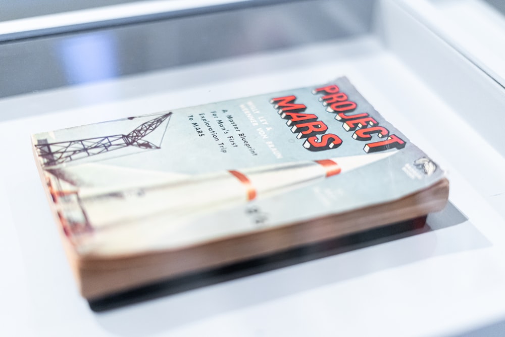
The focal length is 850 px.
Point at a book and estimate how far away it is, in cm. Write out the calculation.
Pixel: (229, 183)
Opposite edges: (53, 207), (426, 156)
Size in the image = √((426 - 53)² + (207 - 156)²) = 376 px
Physical size ≈ 16.2 cm
Depth = focal length × physical size / size in the image = 850 × 16.2 / 376 = 36.6 cm
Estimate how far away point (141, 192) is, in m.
0.354
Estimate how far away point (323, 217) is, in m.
0.351
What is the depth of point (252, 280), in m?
0.356
